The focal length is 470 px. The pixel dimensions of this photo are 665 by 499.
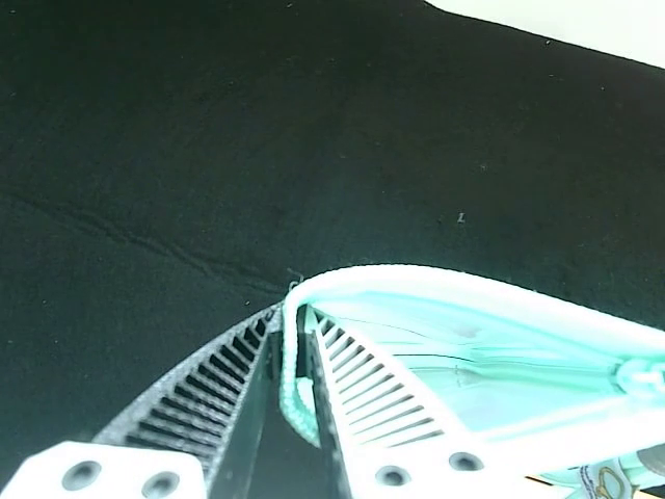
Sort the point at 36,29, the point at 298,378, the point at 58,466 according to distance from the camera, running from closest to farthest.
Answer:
the point at 58,466 → the point at 298,378 → the point at 36,29

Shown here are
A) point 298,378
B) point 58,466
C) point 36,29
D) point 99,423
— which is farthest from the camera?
point 36,29

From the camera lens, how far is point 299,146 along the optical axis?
1.118ft

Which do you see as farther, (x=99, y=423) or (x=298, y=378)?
(x=99, y=423)

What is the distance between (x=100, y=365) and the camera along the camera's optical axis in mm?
294

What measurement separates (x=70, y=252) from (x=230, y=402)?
0.882 feet

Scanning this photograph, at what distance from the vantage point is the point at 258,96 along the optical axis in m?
0.354

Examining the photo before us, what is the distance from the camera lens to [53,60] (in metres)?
0.365

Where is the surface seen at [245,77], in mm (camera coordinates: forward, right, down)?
(359, -65, -135)

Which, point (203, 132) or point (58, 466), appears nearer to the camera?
point (58, 466)

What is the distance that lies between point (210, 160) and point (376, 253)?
137mm

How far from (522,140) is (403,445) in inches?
12.01

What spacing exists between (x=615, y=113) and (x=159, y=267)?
1.118 ft

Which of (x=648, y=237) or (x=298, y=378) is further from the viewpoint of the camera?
(x=648, y=237)

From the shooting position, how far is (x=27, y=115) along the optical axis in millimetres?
350

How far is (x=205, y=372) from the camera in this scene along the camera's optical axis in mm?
106

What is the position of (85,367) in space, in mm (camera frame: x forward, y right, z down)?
(294, -153, 70)

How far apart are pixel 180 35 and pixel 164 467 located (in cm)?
37.3

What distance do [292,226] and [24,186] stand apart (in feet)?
0.631

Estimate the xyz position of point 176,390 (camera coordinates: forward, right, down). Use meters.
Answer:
(0.098, -0.032, 0.028)

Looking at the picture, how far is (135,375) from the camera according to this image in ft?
0.957

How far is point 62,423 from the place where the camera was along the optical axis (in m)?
0.284

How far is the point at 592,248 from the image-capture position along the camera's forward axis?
1.019 ft
